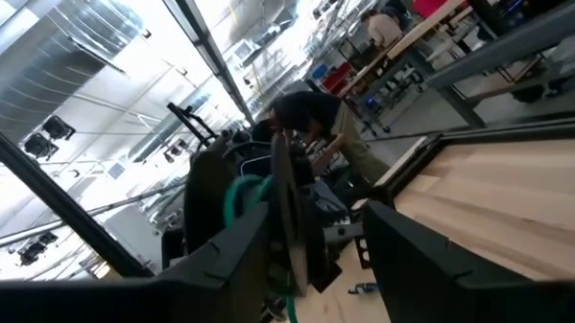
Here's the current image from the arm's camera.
Say the depth of point 554,104. Answer in centimetres. Digits only.
204

How far apart are point 69,126 and point 96,73 in real space, point to point? Answer in centimetres. Digits only.
90

What is the distance between the camera and point 69,126? Answer in centimetres. Digits only.
335

What distance separates point 205,85 from the camera? Answer in centimetres. Digits only.
495

Q: distance between point 554,104 and point 557,128? Answer in centimetres. Digits only.
217

Need depth of point 557,128 from the camera. Answer in centimetres. Digits only.
43

Could you estimate how far point 434,302 is from the camera? Answer in centimetres. Digits only.
7

